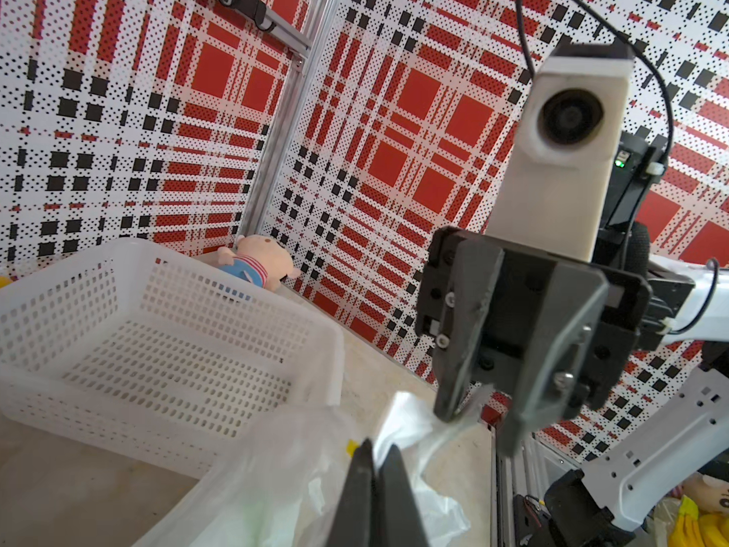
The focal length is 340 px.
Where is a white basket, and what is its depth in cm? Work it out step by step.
Pixel: (133, 352)
Endpoints: (109, 450), (174, 251)
Size in the image = √((174 - 109)² + (450 - 251)²) = 209 px
Real size ≈ 25.4 cm
Distance = focal length · real size / size in the image = 340 · 25.4 / 209 = 41.3 cm
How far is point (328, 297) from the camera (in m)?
0.846
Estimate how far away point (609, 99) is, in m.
0.126
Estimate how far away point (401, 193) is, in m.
0.733
